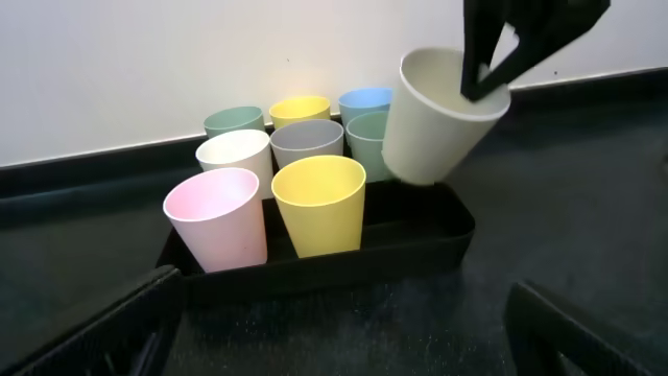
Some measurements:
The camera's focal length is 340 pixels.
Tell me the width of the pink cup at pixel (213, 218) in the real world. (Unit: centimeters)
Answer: 6.7cm
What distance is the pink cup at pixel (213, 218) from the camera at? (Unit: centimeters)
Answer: 23.6cm
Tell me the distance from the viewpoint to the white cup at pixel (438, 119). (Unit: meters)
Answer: 0.206m
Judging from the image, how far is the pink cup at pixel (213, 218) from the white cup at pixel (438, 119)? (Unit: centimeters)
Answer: 16.3cm
